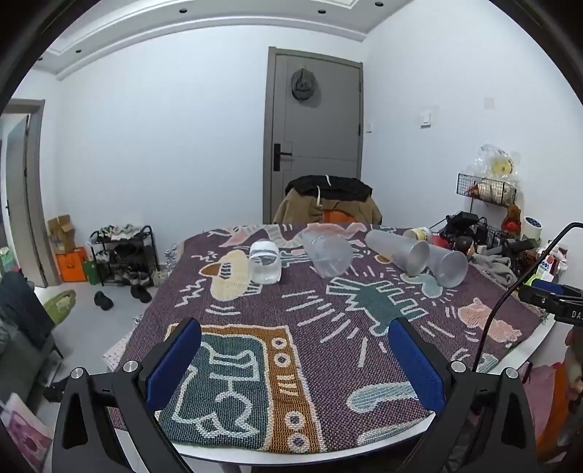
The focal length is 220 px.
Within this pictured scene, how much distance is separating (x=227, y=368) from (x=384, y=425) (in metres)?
0.190

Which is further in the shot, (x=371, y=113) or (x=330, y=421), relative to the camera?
(x=371, y=113)

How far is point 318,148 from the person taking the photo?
1780mm

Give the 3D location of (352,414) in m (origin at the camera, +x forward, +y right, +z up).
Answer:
(0.182, 0.061, -0.167)

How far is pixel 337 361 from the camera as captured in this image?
0.841 feet

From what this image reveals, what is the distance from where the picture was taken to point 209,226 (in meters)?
1.847

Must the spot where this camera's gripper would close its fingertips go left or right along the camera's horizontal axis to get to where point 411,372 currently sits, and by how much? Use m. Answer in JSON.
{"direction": "right", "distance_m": 0.052}

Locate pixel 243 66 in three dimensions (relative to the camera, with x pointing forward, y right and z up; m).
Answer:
(1.363, -0.417, 1.574)

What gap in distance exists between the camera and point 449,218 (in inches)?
26.54

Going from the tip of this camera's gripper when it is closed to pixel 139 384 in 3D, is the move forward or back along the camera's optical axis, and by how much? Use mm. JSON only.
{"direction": "back", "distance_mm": 76}

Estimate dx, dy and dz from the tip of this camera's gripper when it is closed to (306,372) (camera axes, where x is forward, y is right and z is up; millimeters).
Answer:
(106, 16, -106)

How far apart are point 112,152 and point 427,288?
234.0 centimetres

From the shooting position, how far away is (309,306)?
37.0 centimetres

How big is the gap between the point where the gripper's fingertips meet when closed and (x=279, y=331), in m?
0.195

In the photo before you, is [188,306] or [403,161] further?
[403,161]

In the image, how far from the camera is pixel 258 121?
1599mm

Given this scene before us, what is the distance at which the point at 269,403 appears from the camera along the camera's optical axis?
19.7 cm

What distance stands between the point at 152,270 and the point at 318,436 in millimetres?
2025

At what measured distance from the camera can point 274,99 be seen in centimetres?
153.1

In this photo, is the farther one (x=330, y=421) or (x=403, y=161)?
(x=403, y=161)

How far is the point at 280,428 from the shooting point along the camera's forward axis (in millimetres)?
170

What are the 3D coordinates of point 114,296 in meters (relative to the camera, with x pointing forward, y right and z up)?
(1.467, -1.555, -0.377)

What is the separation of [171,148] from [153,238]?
80.9 cm

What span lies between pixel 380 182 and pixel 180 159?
1642 millimetres

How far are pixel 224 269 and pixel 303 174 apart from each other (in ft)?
5.106

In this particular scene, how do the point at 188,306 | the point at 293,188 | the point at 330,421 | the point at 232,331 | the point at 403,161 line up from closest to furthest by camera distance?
the point at 330,421 < the point at 232,331 < the point at 188,306 < the point at 293,188 < the point at 403,161

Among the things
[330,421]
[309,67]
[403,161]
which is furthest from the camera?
[309,67]
